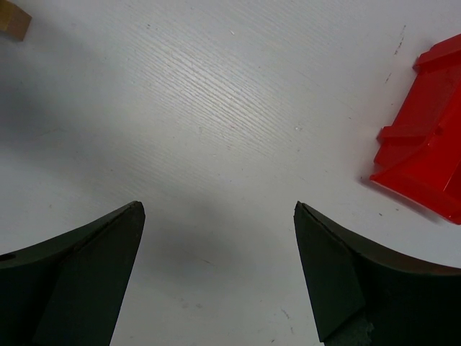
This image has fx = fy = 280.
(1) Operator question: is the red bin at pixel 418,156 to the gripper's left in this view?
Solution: no
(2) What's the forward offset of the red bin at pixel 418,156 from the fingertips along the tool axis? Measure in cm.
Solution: The red bin at pixel 418,156 lies ahead of the gripper tips, along the gripper axis, by 9.4 cm.
